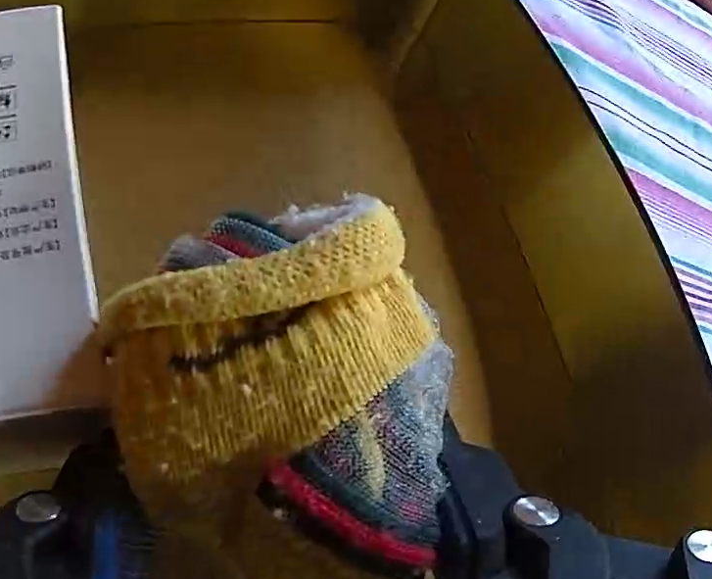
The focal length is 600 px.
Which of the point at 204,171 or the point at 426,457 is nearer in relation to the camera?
the point at 426,457

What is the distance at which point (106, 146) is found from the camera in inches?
6.43

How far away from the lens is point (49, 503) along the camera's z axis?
0.249 ft

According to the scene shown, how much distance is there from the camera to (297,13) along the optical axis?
20.3 centimetres

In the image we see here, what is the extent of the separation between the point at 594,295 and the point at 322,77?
0.117 m

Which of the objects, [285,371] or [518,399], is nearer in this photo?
[285,371]

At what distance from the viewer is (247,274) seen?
8.2cm

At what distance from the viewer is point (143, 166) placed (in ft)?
0.543

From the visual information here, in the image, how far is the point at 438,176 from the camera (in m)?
0.201

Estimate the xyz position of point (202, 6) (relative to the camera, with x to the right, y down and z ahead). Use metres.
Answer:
(-0.052, -0.098, 0.187)

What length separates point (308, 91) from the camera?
0.647ft

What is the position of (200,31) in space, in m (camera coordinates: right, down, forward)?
(-0.053, -0.090, 0.192)

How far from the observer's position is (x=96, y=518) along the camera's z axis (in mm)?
77

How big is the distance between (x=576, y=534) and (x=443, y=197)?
13.7 cm

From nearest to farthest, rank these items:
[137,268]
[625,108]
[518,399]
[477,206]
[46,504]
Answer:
[46,504] < [137,268] < [518,399] < [477,206] < [625,108]

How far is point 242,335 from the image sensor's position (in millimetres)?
81

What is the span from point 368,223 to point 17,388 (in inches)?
2.39

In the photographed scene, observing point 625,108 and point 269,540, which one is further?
point 625,108

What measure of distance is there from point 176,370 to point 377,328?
0.029 metres

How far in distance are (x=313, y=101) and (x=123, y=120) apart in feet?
0.211

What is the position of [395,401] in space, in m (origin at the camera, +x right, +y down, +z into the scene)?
(0.006, 0.017, 0.088)

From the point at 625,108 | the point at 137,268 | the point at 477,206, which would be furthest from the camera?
the point at 625,108

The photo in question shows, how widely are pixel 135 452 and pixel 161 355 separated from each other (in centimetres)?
1.5
